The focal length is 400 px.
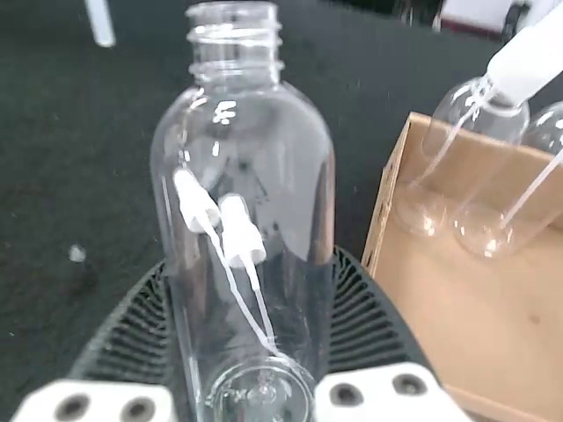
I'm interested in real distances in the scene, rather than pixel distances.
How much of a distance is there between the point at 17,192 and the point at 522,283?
295 millimetres

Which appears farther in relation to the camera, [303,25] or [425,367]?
[303,25]

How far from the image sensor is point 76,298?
206 millimetres

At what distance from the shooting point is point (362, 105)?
29.1 cm

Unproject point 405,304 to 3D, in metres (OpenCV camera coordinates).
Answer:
(0.070, 0.053, 0.216)

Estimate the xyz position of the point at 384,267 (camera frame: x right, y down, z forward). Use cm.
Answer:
(6.2, 3.5, 22.7)

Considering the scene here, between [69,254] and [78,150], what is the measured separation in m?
0.070

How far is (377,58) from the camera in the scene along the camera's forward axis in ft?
1.046

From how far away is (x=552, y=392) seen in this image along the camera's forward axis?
19.6cm

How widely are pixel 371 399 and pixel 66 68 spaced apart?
0.298 m

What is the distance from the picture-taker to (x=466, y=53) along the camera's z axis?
333 mm

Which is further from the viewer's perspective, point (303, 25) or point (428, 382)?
point (303, 25)

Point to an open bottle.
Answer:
(247,149)

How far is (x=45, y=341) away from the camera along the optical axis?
0.636ft

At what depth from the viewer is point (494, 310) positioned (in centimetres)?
21.8

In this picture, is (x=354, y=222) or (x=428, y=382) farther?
(x=354, y=222)

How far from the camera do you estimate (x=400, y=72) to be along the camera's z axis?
1.022ft
